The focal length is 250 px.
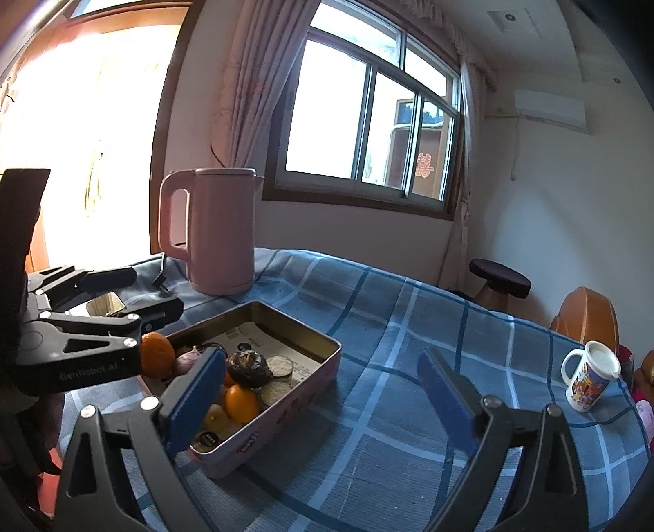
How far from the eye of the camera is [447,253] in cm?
228.5

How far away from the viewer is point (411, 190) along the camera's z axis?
1.81m

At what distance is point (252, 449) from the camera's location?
0.17 m

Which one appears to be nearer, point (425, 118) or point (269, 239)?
point (269, 239)

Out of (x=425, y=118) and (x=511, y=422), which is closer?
(x=511, y=422)

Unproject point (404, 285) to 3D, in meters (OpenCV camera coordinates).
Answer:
(0.161, 0.011, 0.453)

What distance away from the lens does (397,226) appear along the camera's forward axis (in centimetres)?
177.7

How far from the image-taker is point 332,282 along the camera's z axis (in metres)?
0.47

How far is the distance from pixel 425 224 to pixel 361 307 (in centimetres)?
182.4

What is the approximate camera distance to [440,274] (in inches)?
94.98

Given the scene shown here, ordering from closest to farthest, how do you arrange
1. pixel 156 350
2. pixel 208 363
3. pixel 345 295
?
pixel 208 363, pixel 156 350, pixel 345 295

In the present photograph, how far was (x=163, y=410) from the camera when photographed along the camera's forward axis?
6.4 cm

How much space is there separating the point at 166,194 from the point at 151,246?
805 mm

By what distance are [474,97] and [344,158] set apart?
1.56 m

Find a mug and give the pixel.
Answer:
[588,377]

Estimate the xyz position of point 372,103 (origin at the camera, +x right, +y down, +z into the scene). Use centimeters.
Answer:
(35.0, -114.9, 130.5)

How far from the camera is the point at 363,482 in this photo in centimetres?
16.3

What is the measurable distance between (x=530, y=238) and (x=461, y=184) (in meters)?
0.88
